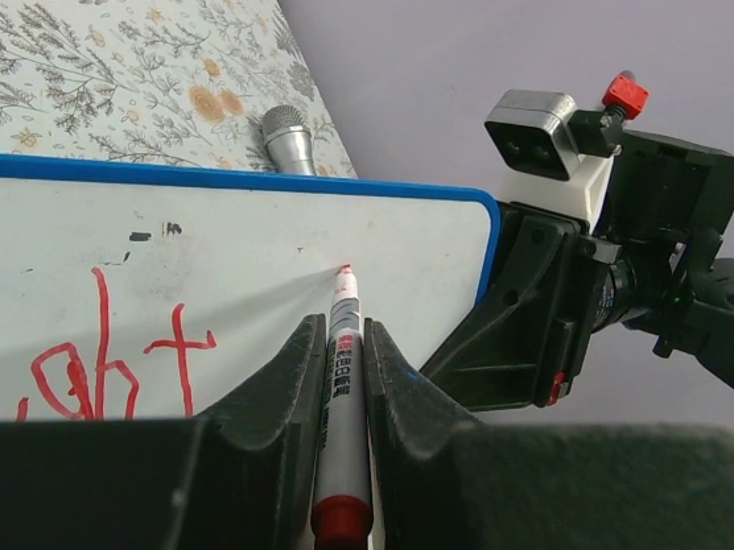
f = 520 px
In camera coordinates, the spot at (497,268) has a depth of 0.271 m.
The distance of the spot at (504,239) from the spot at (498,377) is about 0.072 m.
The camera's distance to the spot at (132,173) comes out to 0.156 m.
